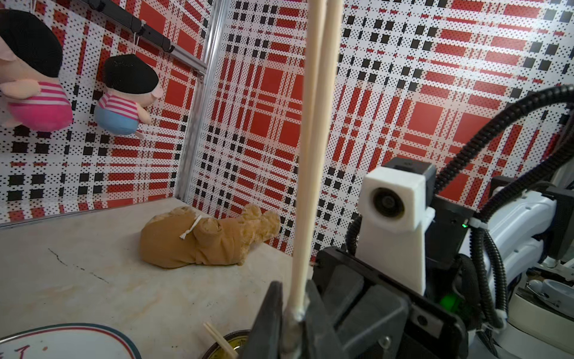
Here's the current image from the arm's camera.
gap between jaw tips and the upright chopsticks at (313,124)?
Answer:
7.6 centimeters
